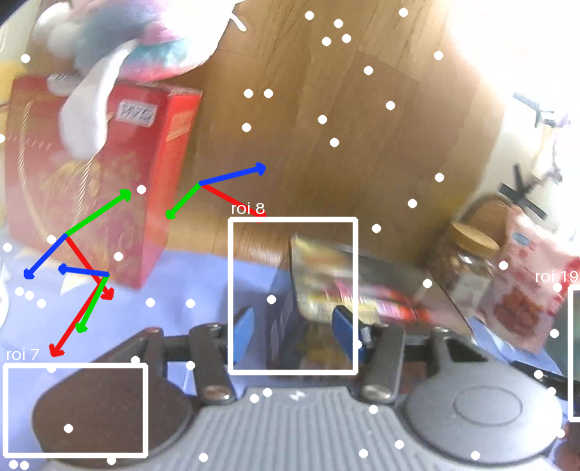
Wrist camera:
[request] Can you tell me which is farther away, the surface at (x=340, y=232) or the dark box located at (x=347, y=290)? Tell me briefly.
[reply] the surface at (x=340, y=232)
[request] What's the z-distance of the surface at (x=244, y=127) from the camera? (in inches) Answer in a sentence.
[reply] It's 11.4 inches away.
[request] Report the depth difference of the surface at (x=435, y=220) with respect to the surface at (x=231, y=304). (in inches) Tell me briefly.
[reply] Estimated 4.4 inches.
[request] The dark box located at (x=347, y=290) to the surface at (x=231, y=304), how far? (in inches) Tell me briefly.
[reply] 4.8 inches
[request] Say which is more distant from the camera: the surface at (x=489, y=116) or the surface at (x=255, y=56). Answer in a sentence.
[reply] The surface at (x=489, y=116) is further away.
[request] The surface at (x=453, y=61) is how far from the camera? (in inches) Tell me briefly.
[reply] Depth: 9.5 inches.
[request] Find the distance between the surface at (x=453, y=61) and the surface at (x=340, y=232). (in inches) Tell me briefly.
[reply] About 11.8 inches apart.
